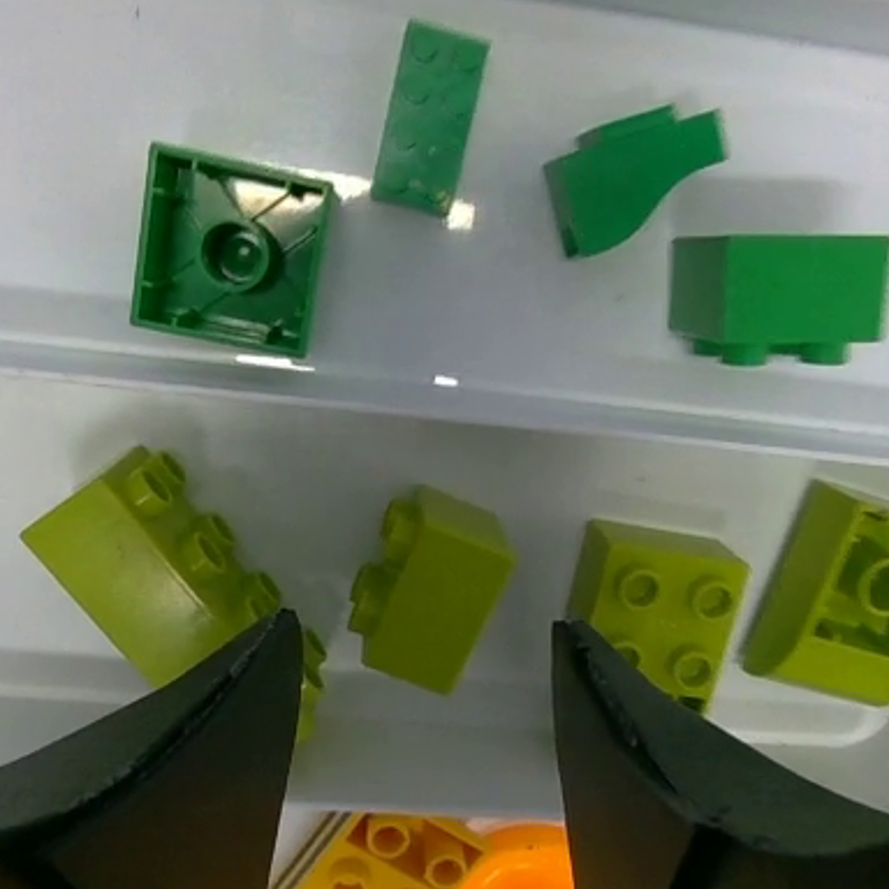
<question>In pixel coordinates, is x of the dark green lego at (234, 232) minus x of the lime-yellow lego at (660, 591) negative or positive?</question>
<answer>negative</answer>
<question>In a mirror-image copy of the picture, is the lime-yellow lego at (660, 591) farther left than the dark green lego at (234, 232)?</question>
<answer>yes</answer>
